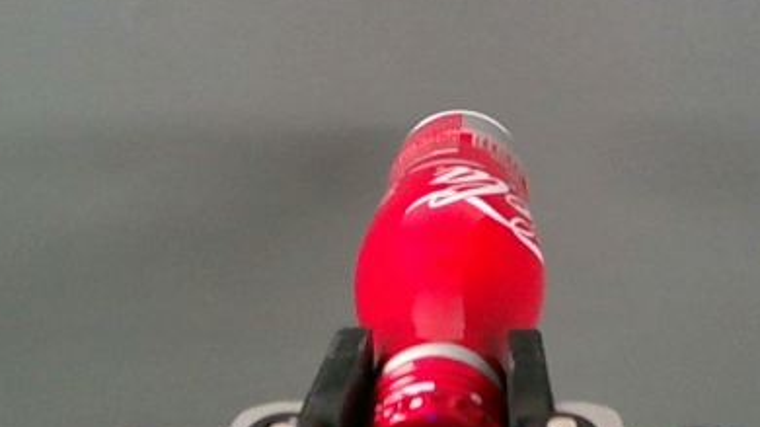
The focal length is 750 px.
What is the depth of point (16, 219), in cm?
48.0
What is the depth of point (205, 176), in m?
0.477
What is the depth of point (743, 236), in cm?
50.5
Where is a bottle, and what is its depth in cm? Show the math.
Position in the image: (453, 268)
Edge pixels: (365, 325), (532, 325)
Span in the image = 532 − 365 = 167 px
Physical span ≈ 3.7 cm
Distance from the camera = focal length × physical span ÷ span in the image = 750 × 3.7 ÷ 167 = 16.6 cm
